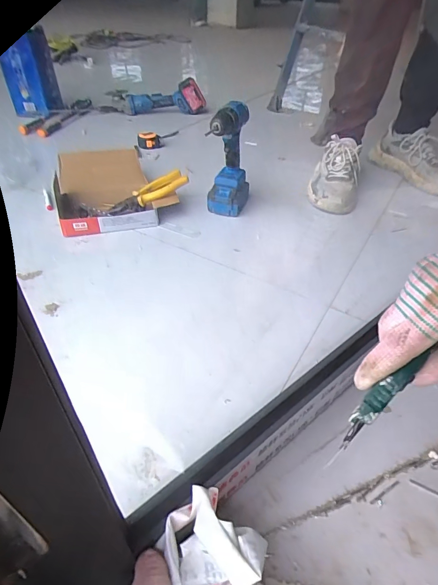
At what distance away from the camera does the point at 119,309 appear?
611 mm

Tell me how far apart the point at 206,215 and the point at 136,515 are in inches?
27.00

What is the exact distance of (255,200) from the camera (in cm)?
91.0

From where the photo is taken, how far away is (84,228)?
0.766 m

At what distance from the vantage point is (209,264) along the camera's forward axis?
2.366ft

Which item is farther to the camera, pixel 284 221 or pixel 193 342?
pixel 284 221

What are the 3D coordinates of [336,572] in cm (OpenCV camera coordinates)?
(11.4, 27.0, 34.3)

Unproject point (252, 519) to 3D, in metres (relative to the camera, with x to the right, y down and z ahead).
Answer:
(0.036, 0.239, 0.374)

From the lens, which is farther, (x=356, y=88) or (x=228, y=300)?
(x=356, y=88)

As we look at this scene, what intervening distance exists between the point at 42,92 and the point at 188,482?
1539 millimetres

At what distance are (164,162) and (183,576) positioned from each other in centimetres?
109.0

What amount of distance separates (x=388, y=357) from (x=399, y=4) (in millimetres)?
866

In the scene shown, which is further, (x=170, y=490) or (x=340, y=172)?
(x=340, y=172)

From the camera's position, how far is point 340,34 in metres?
1.193

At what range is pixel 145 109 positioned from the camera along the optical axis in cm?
148.0

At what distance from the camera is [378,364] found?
26.5 centimetres

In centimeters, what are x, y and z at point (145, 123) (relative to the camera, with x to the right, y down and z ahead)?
(-29.9, -68.8, 144.7)

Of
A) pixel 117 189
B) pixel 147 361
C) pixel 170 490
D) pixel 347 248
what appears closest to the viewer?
pixel 170 490

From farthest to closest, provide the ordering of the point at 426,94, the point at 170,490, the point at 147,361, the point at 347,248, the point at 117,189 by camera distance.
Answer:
1. the point at 426,94
2. the point at 117,189
3. the point at 347,248
4. the point at 147,361
5. the point at 170,490

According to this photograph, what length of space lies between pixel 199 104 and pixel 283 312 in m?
1.192

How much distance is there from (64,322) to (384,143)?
3.534 feet

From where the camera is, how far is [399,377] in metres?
0.265

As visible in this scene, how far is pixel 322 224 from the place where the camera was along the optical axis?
0.862 meters
